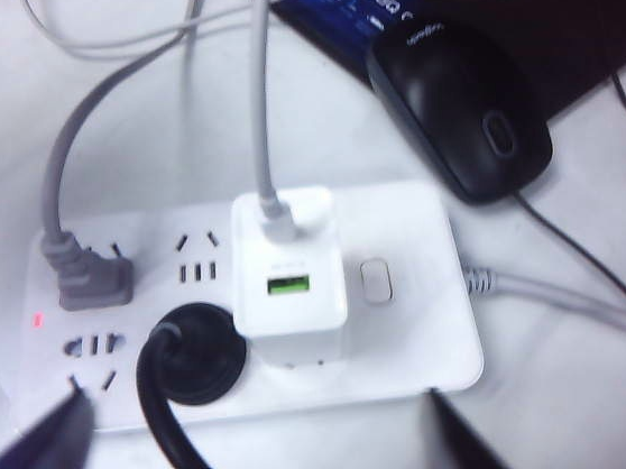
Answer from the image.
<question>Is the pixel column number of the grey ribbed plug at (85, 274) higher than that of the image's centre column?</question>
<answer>No.</answer>
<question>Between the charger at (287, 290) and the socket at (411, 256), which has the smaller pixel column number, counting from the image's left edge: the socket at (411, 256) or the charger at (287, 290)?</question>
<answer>The charger.</answer>
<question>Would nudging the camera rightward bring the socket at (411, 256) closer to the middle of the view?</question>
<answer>Yes.</answer>
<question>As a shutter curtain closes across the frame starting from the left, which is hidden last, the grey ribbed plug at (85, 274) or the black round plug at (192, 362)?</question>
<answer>The black round plug.</answer>
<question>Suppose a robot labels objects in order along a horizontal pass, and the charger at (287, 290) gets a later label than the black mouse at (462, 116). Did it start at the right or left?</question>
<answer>Right.</answer>
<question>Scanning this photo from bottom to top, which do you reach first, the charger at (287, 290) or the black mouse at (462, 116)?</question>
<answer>The charger.</answer>
